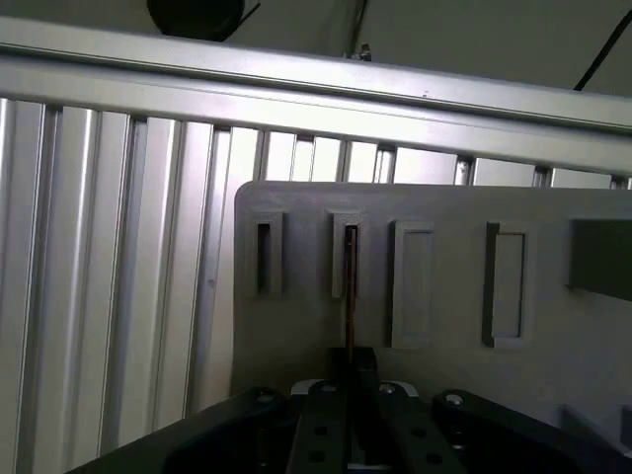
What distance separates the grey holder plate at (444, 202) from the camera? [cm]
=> 18.1
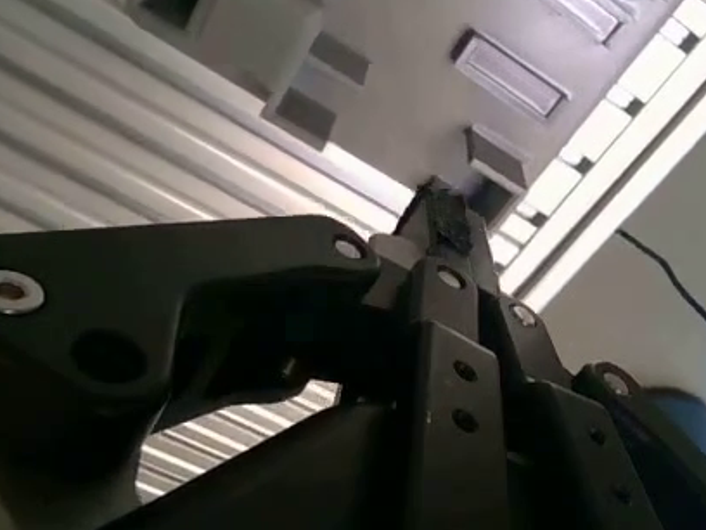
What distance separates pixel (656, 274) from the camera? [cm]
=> 129.7
